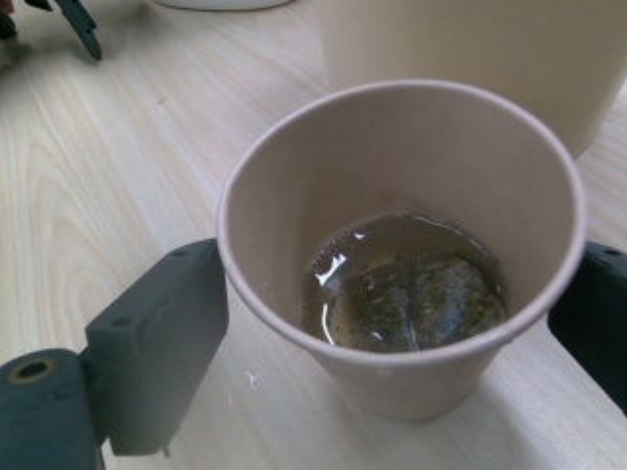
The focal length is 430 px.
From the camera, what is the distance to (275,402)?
14.9cm

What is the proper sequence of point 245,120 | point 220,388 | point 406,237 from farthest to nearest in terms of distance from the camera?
point 245,120
point 220,388
point 406,237

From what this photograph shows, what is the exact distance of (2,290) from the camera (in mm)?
207

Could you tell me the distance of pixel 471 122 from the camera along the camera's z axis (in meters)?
0.089

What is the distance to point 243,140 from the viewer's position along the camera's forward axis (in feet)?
0.785

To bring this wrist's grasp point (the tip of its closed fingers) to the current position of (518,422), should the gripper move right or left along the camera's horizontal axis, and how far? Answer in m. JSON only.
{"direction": "right", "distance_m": 0.047}

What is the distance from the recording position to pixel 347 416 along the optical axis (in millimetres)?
141

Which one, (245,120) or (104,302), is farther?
(245,120)

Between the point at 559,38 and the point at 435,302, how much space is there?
9.8 cm

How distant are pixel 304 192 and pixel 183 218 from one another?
12.2 centimetres

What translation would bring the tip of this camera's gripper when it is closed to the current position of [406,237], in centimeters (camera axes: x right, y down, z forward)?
(0.8, -0.8, 0.6)

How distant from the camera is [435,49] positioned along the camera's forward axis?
0.136m

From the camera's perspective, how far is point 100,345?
0.214ft

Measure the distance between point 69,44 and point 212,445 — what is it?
0.351 metres

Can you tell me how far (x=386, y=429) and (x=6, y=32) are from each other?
17.50 inches

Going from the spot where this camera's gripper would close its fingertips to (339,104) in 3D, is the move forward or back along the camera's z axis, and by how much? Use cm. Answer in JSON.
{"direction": "back", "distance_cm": 1.7}

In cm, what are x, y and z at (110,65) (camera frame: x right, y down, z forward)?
(-14.8, -12.4, 32.4)

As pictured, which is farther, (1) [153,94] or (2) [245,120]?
(1) [153,94]

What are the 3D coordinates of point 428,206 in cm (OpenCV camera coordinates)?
(3.2, -0.8, 11.8)

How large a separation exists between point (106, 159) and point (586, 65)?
0.242 metres

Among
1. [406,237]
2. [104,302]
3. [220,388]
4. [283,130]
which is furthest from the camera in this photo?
[104,302]

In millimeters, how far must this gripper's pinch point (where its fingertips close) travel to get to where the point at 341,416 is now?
61

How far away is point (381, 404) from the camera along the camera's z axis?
0.363 feet

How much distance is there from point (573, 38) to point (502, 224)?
0.079 meters

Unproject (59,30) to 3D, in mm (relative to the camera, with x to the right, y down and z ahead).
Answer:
(-215, -174, 379)

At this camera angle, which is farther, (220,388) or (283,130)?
(220,388)

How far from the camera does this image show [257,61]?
0.287 metres
